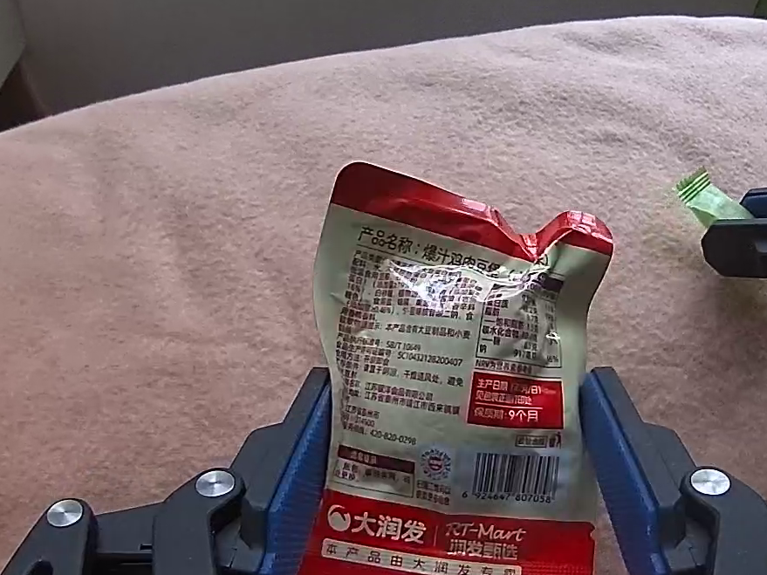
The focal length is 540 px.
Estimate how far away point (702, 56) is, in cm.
26.3
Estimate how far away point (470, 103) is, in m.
0.215
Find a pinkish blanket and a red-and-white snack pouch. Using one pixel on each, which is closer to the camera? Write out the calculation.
Pinkish blanket: at (126, 253), depth ≈ 15.6 cm
Red-and-white snack pouch: at (451, 320), depth ≈ 11.3 cm
Comparison: 11.3 < 15.6
Answer: red-and-white snack pouch
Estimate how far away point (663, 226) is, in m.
0.182
